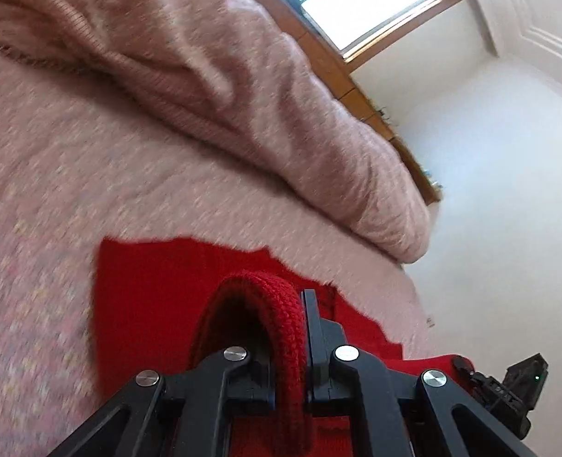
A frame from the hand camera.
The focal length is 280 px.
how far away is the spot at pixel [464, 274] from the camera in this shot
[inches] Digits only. 63.1
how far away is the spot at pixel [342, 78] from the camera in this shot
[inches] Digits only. 79.6
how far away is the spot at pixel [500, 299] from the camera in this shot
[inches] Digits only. 53.1
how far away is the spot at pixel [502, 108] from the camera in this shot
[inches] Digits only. 69.8
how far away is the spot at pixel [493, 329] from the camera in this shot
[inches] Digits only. 51.4
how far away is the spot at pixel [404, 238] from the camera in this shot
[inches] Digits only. 30.4
